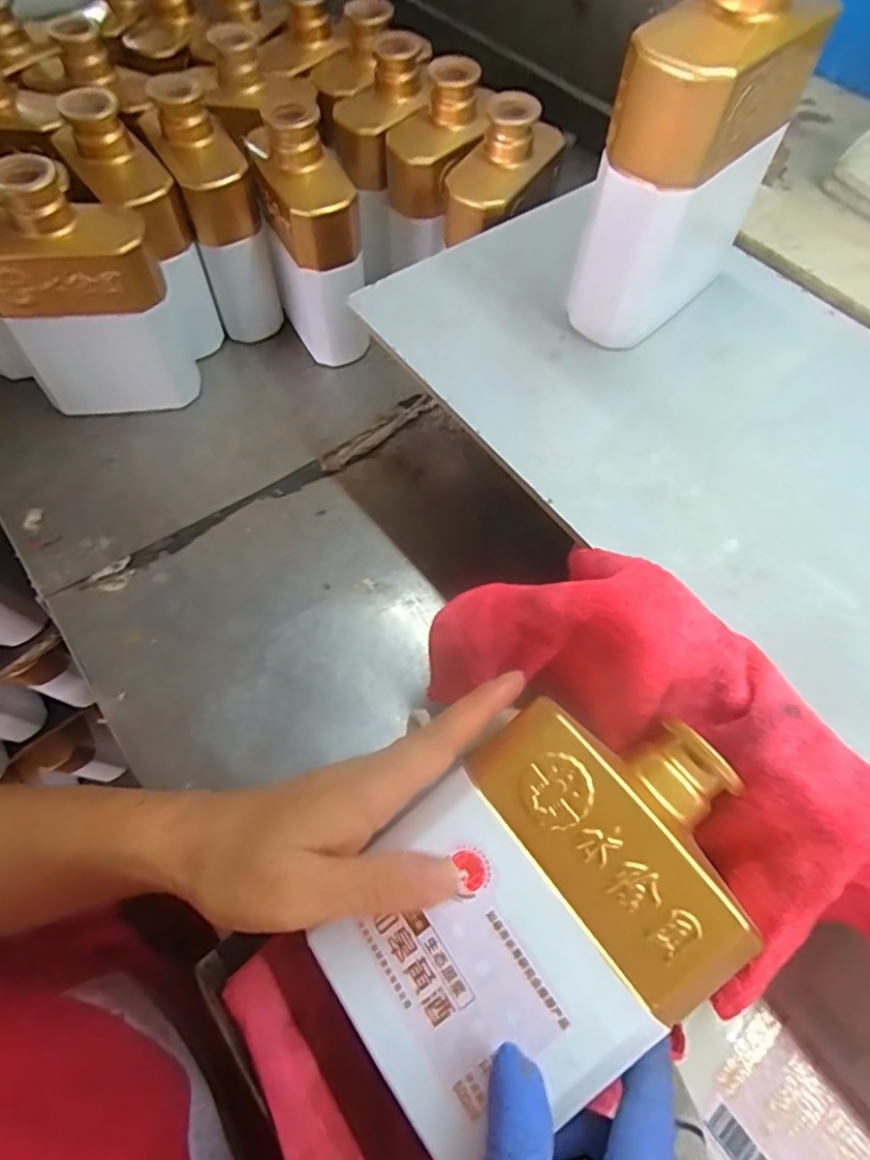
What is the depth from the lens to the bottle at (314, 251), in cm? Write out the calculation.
Opposite edges: (284, 104), (345, 366)
Physical size parallel to the image plane ≈ 21.0 cm
Size in pixels = √((345 - 284)² + (366 - 104)²) = 269 px
Focal length ≈ 590 px
Depth = focal length · physical size / size in pixels = 590 · 21.0 / 269 = 46.1 cm
